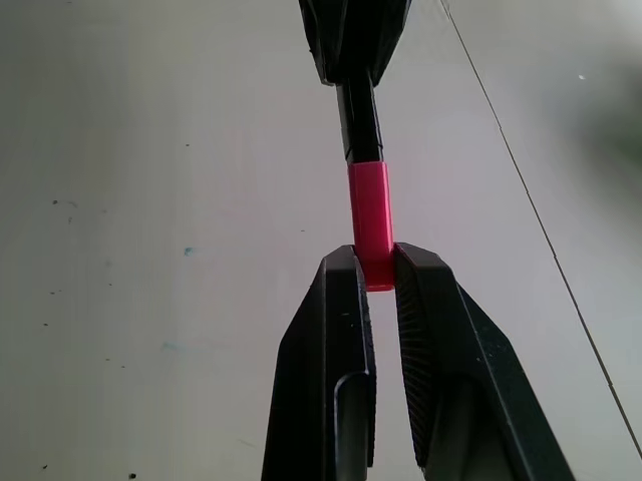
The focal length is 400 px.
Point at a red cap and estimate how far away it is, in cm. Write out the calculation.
Pixel: (370, 221)
Opposite edges: (367, 162), (378, 290)
Size in pixels = sqrt((378 - 367)^2 + (290 - 162)^2) = 128 px
Physical size ≈ 3.3 cm
Distance from the camera = focal length * physical size / size in pixels = 400 * 3.3 / 128 = 10.3 cm
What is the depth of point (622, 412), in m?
0.206
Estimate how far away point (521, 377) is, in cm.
6.1
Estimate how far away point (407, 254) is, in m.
0.088
